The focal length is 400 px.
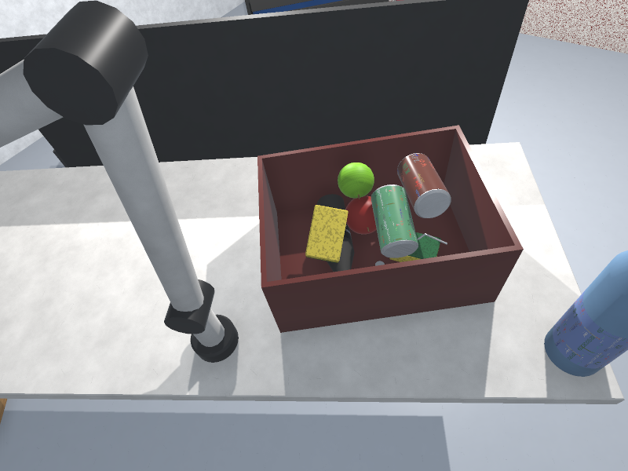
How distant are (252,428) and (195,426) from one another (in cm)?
21.5

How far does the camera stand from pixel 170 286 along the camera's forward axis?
535 mm

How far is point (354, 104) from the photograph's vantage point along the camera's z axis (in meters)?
1.168

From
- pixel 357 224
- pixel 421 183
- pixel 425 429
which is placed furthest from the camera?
pixel 425 429

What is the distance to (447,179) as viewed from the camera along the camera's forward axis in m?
0.876

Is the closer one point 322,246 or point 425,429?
point 322,246

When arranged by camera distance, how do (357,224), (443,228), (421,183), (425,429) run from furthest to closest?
(425,429) → (443,228) → (357,224) → (421,183)

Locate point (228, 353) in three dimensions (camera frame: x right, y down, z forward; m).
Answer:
(-0.154, 0.211, 0.717)

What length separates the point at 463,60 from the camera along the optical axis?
3.437 feet

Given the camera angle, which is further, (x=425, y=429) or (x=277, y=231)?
(x=425, y=429)

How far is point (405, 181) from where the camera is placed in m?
0.747

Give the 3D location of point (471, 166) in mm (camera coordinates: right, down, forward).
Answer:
(287, -127, 732)

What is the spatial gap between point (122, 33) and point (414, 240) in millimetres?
526

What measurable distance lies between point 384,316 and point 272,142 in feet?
2.492

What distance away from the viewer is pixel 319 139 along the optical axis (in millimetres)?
1275

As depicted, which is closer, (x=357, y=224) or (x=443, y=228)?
(x=357, y=224)

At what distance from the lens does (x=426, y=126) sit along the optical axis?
1.221 metres

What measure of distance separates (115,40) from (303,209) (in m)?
0.646

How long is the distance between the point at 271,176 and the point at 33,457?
1.464 meters

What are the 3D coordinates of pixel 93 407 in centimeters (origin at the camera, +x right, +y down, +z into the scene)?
(-85.3, 66.2, 155.0)

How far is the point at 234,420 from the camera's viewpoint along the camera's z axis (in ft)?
4.809

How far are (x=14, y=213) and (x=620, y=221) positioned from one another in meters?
2.271

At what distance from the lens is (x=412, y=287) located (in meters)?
0.662
